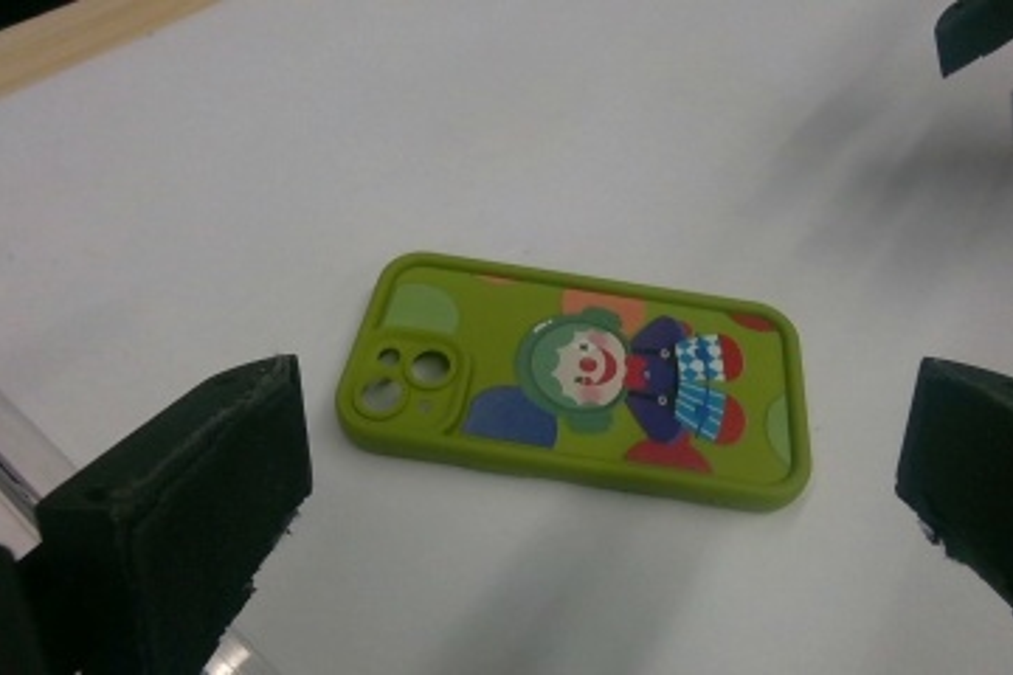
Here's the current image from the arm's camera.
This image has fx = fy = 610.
Prompt: If you measured the green case located at column 586, row 381 with a tape, what would you get along its longest side?
Response: 150 mm

